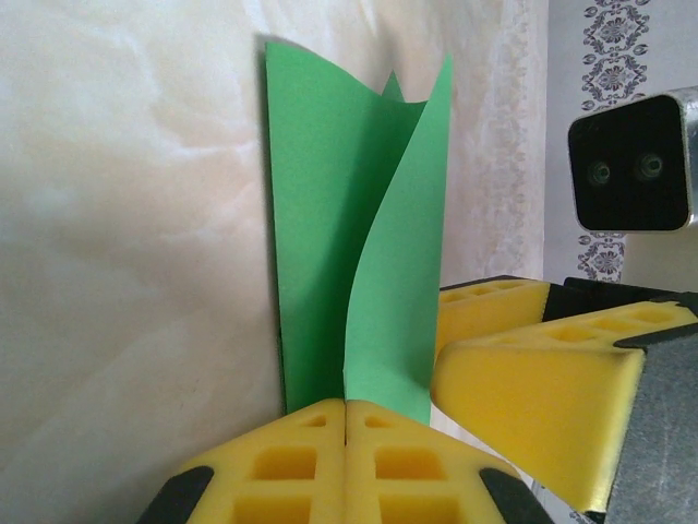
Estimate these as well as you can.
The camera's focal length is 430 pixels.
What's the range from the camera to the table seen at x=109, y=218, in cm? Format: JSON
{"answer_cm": 6.1}

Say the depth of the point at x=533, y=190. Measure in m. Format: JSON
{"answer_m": 0.439}

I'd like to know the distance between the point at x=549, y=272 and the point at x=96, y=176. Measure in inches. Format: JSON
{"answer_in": 24.6}

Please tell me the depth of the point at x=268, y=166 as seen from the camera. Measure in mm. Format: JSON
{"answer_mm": 90}

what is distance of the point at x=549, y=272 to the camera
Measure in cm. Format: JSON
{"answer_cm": 59.4}

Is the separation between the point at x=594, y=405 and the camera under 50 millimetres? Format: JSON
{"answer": false}

